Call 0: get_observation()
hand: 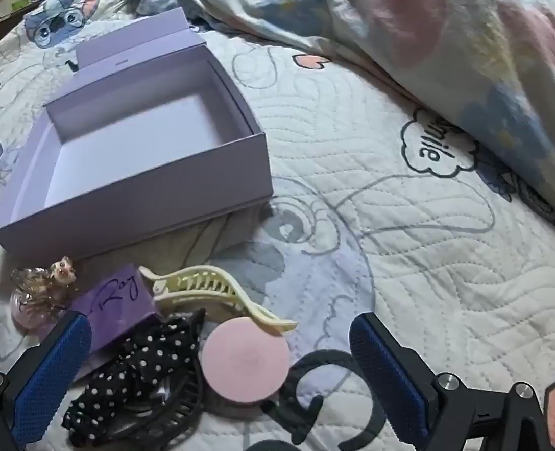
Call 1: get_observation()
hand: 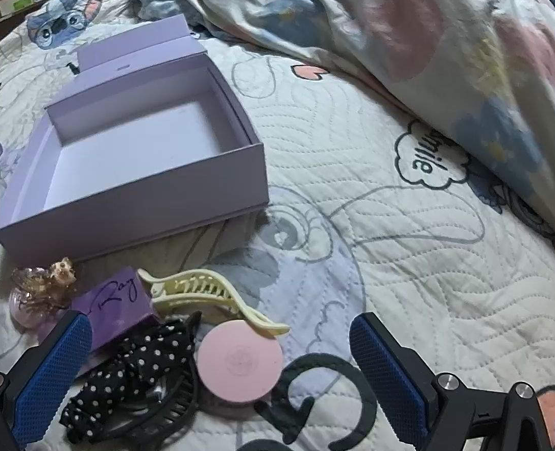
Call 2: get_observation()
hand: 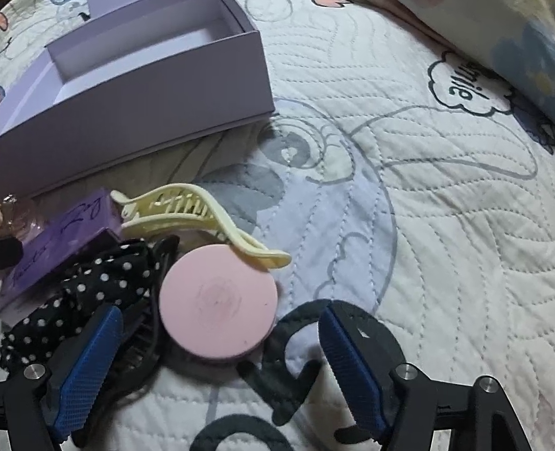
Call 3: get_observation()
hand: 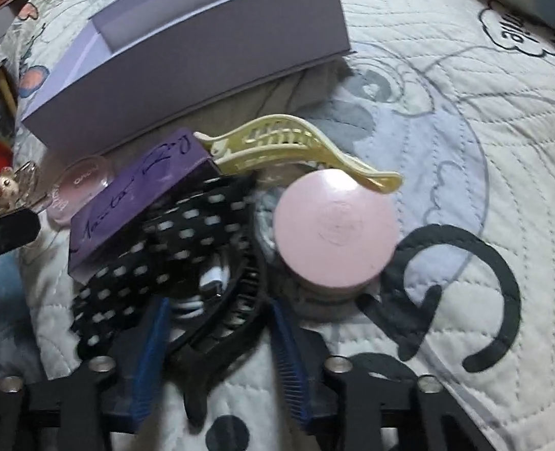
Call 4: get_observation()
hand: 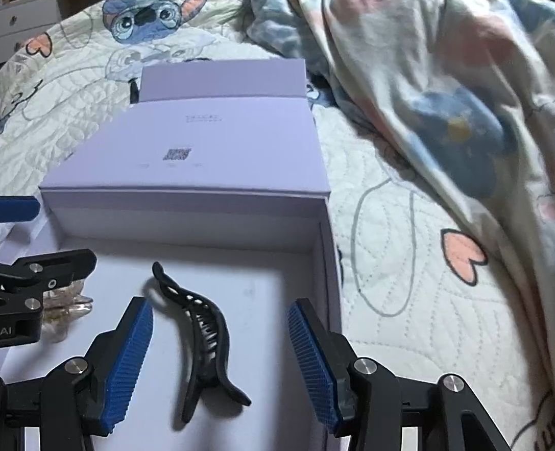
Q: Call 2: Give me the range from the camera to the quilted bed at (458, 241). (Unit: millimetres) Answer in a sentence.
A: That's 157 mm.
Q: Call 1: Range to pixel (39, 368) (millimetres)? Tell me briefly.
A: Approximately 61 mm.
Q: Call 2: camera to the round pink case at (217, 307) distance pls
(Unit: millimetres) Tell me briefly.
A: Somewhere near 124 mm.
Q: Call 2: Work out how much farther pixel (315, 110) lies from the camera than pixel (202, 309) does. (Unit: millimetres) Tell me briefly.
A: Around 88 mm deeper.
